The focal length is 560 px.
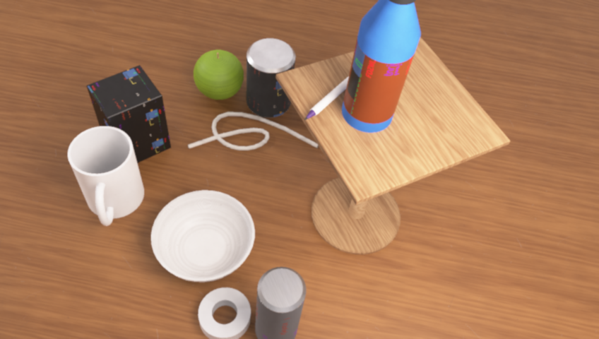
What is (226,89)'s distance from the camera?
881 mm

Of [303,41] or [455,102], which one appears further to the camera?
[303,41]

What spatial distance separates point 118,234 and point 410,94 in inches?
17.17

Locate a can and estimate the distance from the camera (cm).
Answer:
(263, 76), 83.2 cm

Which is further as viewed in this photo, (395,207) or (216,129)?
(216,129)

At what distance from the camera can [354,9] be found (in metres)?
1.089

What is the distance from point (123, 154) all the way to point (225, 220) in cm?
17.1

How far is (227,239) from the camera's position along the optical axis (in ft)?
2.537

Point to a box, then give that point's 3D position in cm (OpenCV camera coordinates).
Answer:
[133,110], at (-22.4, -8.0, 75.1)

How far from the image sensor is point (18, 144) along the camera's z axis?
841mm

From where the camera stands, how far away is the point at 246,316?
2.289 feet

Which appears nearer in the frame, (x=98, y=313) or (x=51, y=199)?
(x=98, y=313)

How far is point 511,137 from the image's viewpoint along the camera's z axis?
3.058 ft

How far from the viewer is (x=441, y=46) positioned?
3.437ft

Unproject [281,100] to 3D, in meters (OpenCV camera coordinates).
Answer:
(-0.029, -0.109, 0.882)

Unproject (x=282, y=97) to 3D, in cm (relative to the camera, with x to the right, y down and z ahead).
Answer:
(-2.7, -11.4, 87.6)

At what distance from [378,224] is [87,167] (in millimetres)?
418

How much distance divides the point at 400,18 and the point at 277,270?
11.65 inches

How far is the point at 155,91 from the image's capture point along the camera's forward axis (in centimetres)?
76.6
